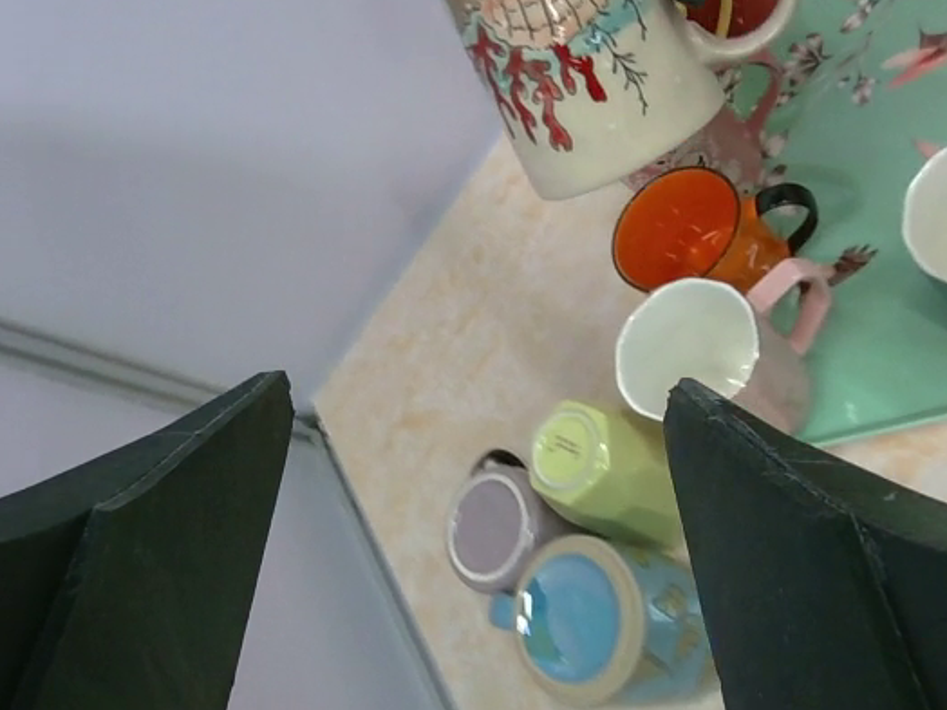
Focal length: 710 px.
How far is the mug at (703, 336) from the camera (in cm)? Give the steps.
Real size ≈ 10.8 cm
Endpoints: (623, 329), (808, 347)
Size in pixels = √((808 − 623)² + (347 − 329)²) = 186 px
Distance from the camera = focal length × real size ÷ size in pixels = 710 × 10.8 ÷ 186 = 41.2 cm
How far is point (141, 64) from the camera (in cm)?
58.8
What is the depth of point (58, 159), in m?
0.598
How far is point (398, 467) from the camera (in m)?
0.676
